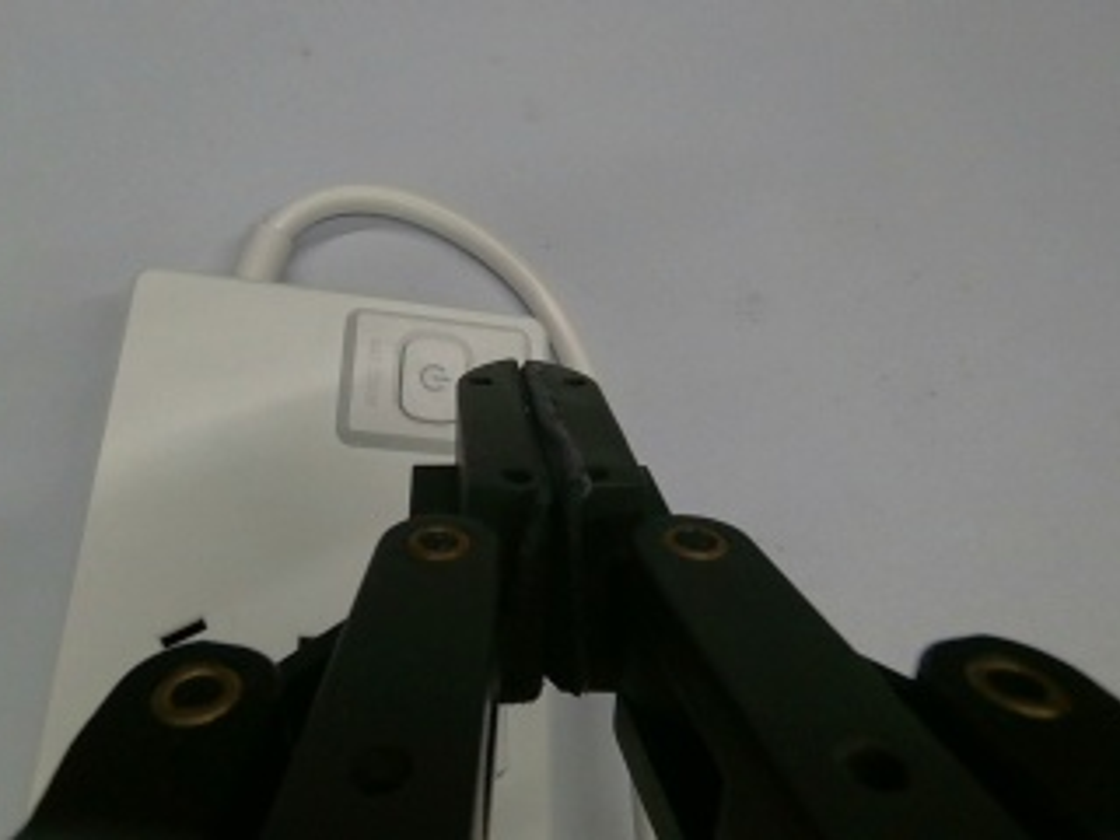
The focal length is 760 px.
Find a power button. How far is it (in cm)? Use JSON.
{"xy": [435, 355], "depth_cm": 15.6}
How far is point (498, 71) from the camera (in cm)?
21.8
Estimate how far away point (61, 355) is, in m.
0.166
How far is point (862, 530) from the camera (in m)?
0.194
